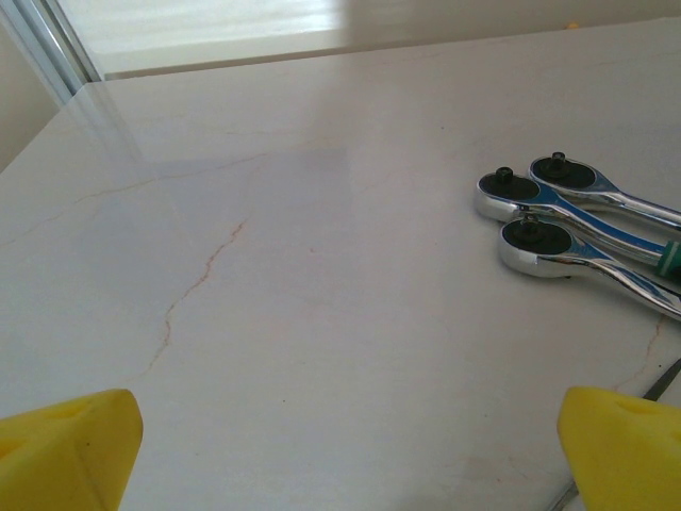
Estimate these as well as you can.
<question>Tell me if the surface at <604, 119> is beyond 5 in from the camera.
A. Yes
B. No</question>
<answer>A</answer>
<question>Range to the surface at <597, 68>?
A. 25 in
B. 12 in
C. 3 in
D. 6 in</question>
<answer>B</answer>
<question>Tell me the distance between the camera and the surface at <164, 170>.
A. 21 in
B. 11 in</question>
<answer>B</answer>
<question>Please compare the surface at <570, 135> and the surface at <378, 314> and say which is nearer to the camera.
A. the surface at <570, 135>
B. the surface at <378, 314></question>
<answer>B</answer>
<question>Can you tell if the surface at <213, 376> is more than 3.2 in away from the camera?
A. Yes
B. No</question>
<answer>A</answer>
